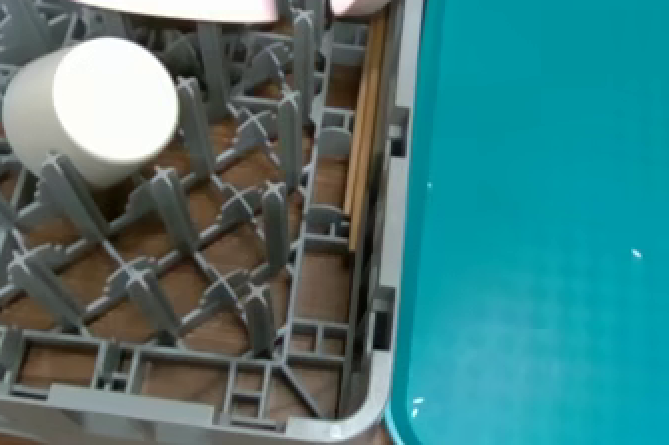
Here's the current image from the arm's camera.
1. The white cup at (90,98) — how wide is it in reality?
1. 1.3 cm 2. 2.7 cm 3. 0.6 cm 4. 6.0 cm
4
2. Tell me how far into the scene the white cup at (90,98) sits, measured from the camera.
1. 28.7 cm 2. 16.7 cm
1
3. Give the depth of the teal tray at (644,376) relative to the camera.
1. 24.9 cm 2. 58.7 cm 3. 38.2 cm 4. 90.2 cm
3
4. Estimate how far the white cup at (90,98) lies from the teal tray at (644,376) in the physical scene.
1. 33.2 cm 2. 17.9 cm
1
